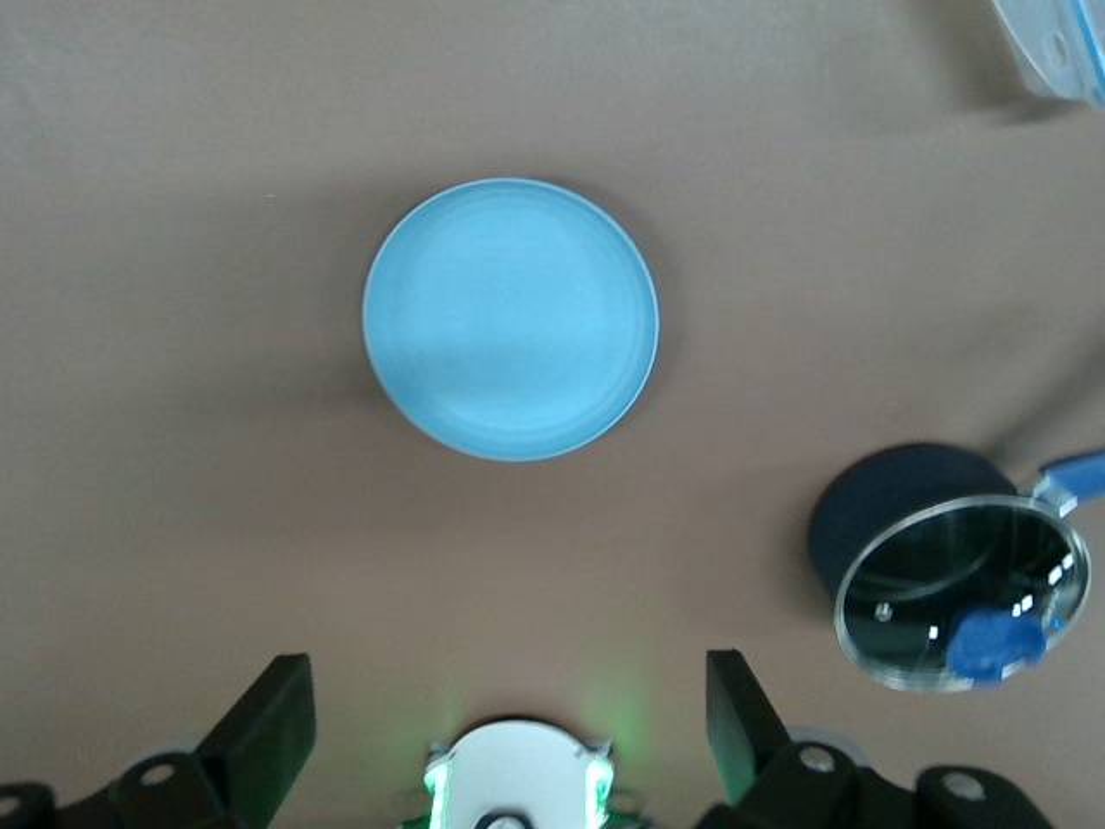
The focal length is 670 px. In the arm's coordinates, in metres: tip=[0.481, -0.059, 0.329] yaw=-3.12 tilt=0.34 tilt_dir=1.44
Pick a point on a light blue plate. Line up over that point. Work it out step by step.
Light blue plate: at (511, 315)
Going straight down, the gripper lands at: (560, 296)
Error right in the image ≈ -0.033 m
Error up in the image ≈ -0.013 m
Image right, in the arm's axes = (cos(yaw), sin(yaw)) = (cos(-3.12), sin(-3.12)) = (-1.000, -0.022)
Image up, in the arm's axes = (-sin(yaw), cos(yaw)) = (0.022, -1.000)
Move = error right × image right + error up × image up = -0.033 × (-1.000, -0.022) + (-0.013) × (0.022, -1.000) = (0.033, 0.014) m
New position = tip + move = (0.481, -0.059) + (0.033, 0.014) = (0.514, -0.045) m
Length of the move = √(0.033² + 0.014²) = 0.036 m
Lined up to begin with (within 0.02 m)? 0.036 ≥ 0.02, so no
